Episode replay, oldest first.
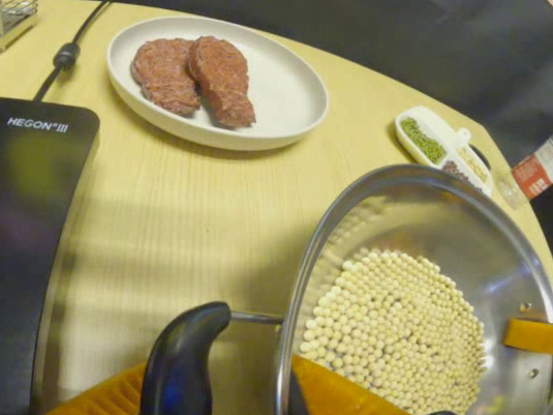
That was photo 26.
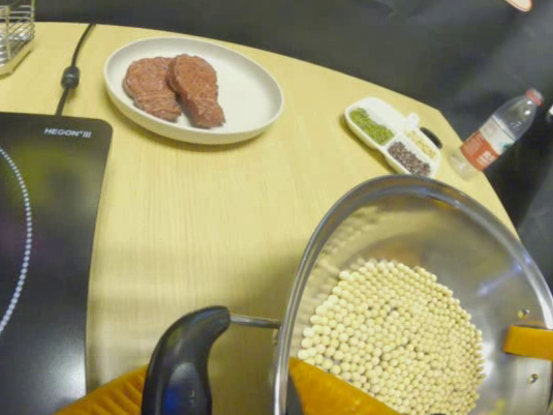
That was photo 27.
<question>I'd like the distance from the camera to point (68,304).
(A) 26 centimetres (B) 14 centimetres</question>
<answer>B</answer>
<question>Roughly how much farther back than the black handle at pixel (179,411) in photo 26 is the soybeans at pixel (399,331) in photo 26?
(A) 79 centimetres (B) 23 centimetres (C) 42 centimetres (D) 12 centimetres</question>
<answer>D</answer>
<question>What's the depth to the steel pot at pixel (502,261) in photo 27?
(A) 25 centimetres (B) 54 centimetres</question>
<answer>A</answer>
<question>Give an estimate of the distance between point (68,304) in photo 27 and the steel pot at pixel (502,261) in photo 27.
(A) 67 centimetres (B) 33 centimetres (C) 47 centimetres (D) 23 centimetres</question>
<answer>B</answer>
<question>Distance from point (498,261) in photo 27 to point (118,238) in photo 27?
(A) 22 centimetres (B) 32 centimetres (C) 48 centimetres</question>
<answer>B</answer>
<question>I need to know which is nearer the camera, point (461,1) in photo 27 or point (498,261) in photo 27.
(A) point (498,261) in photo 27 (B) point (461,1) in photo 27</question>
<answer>A</answer>
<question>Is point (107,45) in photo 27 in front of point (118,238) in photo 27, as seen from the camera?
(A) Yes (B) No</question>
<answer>B</answer>
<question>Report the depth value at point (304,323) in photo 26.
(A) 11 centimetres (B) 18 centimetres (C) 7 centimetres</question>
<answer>B</answer>
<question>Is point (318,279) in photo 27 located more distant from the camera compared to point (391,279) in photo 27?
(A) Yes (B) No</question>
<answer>B</answer>
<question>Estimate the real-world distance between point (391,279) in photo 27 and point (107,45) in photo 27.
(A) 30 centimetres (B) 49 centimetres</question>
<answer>B</answer>
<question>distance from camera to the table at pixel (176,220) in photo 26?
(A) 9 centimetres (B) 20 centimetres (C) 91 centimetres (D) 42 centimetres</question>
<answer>B</answer>
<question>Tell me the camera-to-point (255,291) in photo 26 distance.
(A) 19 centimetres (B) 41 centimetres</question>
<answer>A</answer>
